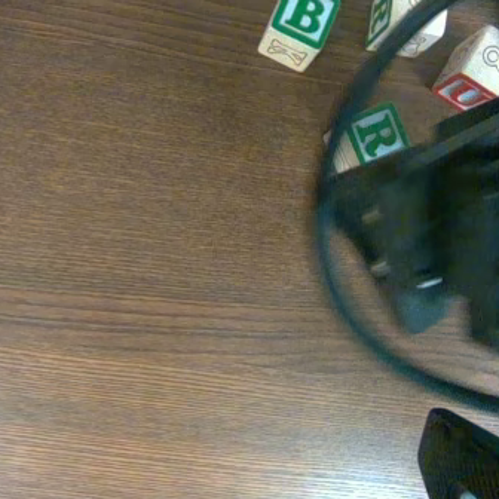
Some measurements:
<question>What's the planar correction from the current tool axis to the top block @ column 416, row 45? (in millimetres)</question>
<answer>Go 129 mm right and 67 mm up.</answer>
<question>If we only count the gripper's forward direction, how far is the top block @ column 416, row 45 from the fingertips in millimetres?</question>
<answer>About 226 mm, forward only.</answer>
